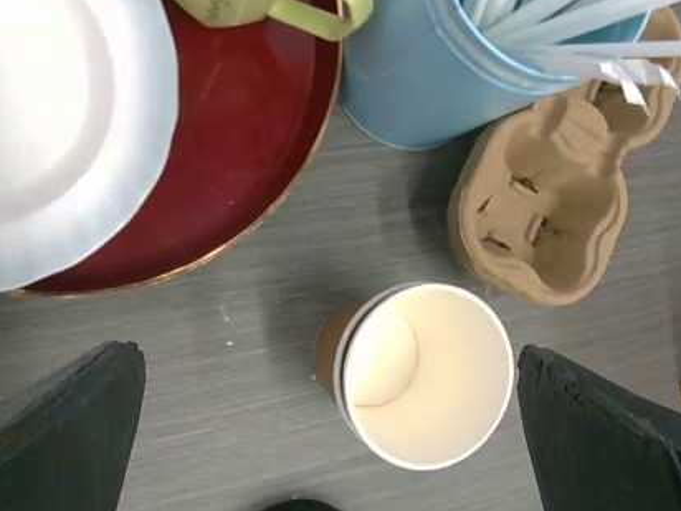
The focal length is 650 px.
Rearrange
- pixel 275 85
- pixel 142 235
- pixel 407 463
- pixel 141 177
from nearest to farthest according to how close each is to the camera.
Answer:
pixel 407 463
pixel 141 177
pixel 142 235
pixel 275 85

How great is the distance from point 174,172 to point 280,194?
0.201 ft

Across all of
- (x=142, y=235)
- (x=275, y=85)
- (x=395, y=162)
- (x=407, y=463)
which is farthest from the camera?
(x=395, y=162)

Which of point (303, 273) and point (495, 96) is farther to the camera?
point (303, 273)

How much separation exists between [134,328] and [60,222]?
0.076m

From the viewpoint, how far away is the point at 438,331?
0.361m

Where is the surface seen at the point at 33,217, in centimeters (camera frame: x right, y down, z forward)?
(-15.3, -1.9, 32.3)

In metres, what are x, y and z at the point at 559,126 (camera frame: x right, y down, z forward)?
(0.130, -0.077, 0.388)

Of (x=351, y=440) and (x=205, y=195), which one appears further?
(x=351, y=440)

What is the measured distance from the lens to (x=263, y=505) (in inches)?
15.12

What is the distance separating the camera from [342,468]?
0.399 meters

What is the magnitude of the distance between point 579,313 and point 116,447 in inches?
15.29

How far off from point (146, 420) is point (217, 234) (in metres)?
0.114

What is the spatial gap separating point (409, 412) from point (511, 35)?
20.6cm

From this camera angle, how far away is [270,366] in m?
0.388

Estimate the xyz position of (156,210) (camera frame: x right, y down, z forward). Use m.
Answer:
(-0.103, -0.025, 0.365)

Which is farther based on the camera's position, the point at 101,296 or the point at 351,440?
the point at 351,440

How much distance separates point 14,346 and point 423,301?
0.727ft

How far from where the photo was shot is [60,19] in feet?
1.099

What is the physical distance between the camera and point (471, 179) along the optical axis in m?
0.370

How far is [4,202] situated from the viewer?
32.5 cm

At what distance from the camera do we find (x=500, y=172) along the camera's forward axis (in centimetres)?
37.9

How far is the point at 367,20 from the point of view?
1.126 ft
